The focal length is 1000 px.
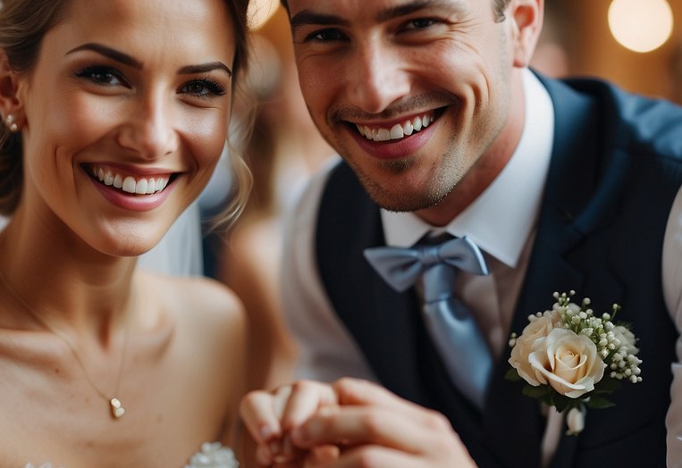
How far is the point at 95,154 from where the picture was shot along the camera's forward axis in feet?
6.17

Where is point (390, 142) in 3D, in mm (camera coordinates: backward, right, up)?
(-2045, 100, 188)

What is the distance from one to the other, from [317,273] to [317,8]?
77cm

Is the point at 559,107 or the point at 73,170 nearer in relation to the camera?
the point at 73,170

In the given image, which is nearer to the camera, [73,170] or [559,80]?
[73,170]

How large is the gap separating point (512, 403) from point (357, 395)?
0.70 m

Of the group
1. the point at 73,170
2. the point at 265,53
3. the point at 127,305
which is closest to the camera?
the point at 73,170

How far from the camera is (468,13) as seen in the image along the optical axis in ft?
6.62

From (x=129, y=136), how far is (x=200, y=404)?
0.71 m

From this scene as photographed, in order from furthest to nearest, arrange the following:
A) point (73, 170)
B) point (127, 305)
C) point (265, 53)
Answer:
1. point (265, 53)
2. point (127, 305)
3. point (73, 170)

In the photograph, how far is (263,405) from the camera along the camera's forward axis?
4.93 feet

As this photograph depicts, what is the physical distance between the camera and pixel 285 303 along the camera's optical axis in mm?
2621

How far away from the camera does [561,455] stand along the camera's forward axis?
2046mm

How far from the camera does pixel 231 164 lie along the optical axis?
7.80ft

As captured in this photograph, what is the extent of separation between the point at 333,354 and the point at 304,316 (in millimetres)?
123

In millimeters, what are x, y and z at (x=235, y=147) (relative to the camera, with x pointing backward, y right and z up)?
(-2465, -263, 215)

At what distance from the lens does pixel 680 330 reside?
1.95 meters

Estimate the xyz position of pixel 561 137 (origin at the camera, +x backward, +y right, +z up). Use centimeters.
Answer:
(-220, 48, 21)

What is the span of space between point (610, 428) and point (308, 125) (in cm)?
288

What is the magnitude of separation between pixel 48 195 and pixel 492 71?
93 centimetres

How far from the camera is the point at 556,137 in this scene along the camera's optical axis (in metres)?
2.20

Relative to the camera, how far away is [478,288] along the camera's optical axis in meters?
2.20

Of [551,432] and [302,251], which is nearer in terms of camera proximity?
[551,432]
